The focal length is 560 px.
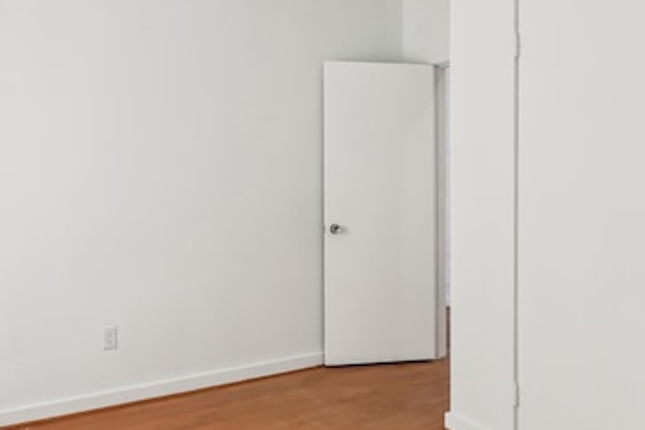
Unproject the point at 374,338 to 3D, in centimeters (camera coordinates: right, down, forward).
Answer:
(36, 85, 390)

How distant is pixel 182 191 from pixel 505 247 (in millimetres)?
1887

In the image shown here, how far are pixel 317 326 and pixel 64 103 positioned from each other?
212 centimetres

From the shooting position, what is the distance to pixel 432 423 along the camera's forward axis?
2938mm

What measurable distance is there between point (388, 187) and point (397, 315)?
893 millimetres

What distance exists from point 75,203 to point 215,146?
2.87ft

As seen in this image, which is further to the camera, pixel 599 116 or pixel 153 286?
pixel 153 286

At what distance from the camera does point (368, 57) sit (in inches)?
159

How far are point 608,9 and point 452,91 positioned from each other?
0.87 metres

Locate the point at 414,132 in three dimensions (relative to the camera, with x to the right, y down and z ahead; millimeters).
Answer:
(647, -583, 3886)

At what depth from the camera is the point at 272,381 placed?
3627mm

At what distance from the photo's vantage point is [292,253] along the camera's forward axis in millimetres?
3789

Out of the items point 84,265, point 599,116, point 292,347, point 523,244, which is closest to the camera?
point 599,116

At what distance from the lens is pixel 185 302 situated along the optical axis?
340cm

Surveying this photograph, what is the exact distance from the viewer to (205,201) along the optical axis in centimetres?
345

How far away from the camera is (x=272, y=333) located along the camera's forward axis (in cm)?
373

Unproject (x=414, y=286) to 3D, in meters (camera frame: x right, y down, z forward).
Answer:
(0.65, 0.50, 3.94)

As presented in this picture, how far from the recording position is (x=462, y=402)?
2805mm

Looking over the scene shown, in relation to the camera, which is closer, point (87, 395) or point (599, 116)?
point (599, 116)

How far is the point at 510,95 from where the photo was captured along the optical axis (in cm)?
247

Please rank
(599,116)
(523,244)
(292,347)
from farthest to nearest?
(292,347) → (523,244) → (599,116)

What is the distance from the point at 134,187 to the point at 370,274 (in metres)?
1.66

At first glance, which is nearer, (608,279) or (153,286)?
(608,279)
